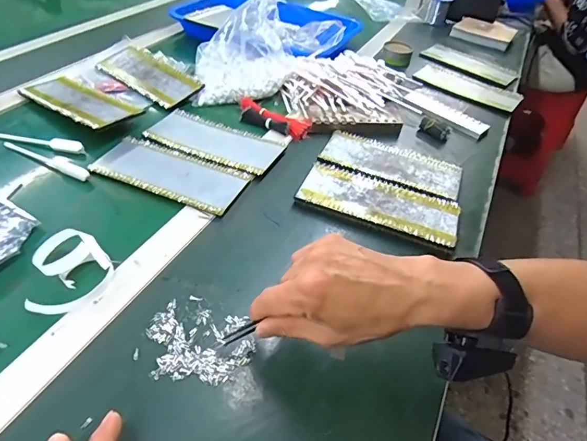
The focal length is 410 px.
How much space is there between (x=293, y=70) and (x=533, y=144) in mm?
1561

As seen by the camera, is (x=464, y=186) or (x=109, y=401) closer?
(x=109, y=401)

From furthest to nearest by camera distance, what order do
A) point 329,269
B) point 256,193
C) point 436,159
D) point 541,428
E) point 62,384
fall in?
1. point 541,428
2. point 436,159
3. point 256,193
4. point 62,384
5. point 329,269

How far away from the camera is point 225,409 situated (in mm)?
337

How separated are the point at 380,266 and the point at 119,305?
25.3 cm

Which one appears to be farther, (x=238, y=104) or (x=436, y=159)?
(x=238, y=104)

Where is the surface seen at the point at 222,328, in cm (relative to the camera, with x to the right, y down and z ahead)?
(-6.8, 10.3, 38.9)

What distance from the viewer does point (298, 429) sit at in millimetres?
334

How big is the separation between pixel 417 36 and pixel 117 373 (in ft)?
3.338

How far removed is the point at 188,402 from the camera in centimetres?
33.8

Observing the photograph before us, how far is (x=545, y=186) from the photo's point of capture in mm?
1922

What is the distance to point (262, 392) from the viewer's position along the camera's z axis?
35.1cm

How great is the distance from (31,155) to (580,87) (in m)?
1.847

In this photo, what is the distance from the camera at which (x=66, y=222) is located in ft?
1.530

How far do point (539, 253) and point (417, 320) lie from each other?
1.584 meters

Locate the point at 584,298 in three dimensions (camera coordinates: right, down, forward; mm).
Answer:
(233, 62, 330)

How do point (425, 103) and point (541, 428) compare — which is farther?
point (541, 428)

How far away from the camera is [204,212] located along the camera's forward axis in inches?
19.53

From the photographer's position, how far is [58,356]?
35.6 centimetres

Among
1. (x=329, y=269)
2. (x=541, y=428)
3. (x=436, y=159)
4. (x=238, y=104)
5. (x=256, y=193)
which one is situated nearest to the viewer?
(x=329, y=269)

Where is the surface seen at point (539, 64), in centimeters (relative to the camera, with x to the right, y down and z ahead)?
(88.4, -56.1, 147.8)

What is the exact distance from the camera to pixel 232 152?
57.7cm

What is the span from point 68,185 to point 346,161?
14.60 inches
